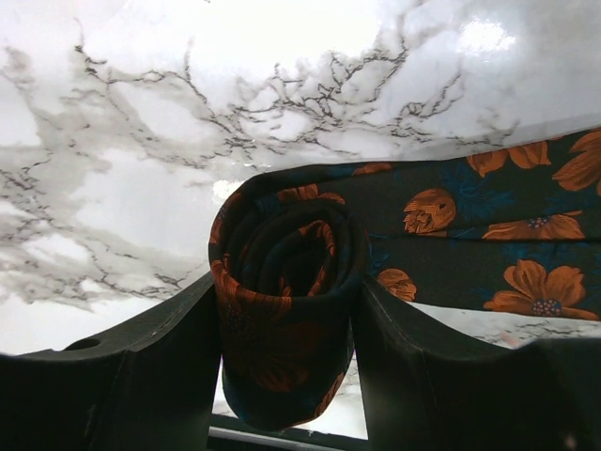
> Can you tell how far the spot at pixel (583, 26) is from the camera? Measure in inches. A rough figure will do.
around 5 inches
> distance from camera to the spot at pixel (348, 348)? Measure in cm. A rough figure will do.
around 14 centimetres
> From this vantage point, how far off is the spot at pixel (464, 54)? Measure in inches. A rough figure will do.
around 6 inches
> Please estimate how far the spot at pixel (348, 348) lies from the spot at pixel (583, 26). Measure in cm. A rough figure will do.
around 15 centimetres
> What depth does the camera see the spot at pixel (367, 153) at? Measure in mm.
around 167 millimetres
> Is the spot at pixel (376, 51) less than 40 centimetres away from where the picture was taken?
yes
